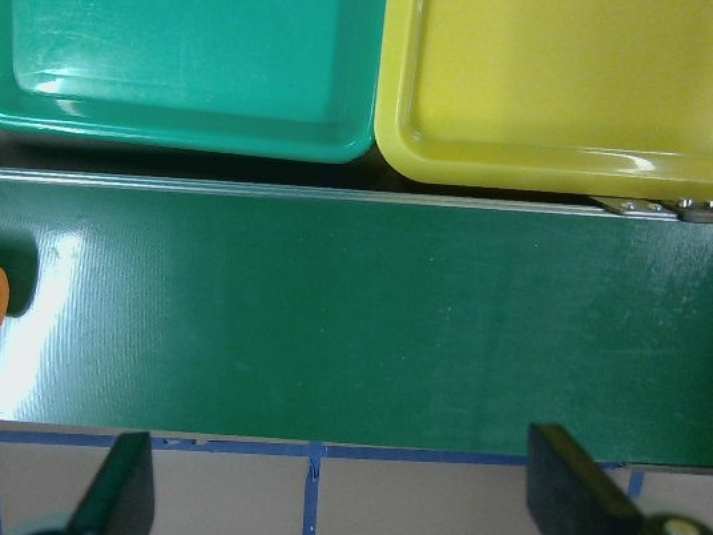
How far to the left or right of where the gripper is pointing is the green tray at (205, 25)? 64 millimeters to the left
in gripper frame, up/down to the green tray at (205, 25)? 150 millimeters up
what's the forward distance to the green tray at (205, 25) from the fingertips along the gripper's axis Around 233 millimeters
